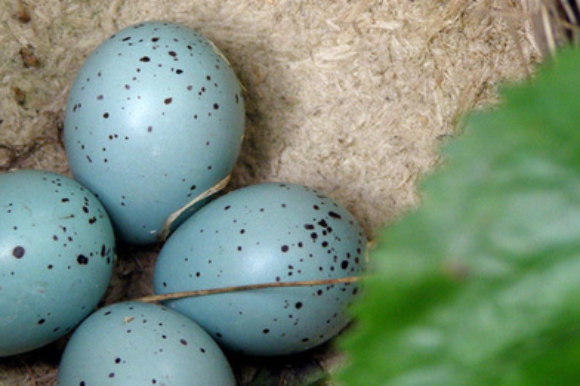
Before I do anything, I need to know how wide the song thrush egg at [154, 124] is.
2.1 centimetres.

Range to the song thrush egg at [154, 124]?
14.5 centimetres.

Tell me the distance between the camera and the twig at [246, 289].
14.3 centimetres.

